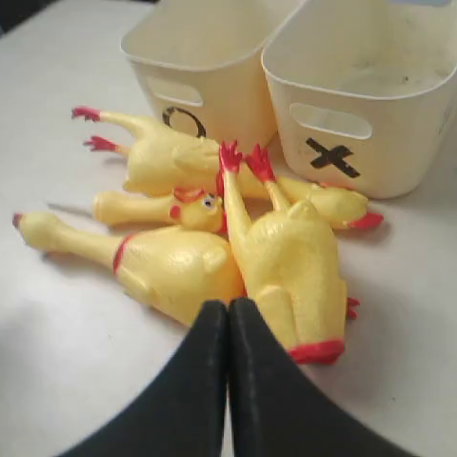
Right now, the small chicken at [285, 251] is 25.1 cm from the gripper tips.
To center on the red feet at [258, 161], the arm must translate right.
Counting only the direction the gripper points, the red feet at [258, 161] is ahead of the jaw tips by 37.0 cm.
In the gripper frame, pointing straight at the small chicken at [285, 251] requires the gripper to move down.
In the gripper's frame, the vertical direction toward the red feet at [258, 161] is down.
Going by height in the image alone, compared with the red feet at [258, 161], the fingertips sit lower.
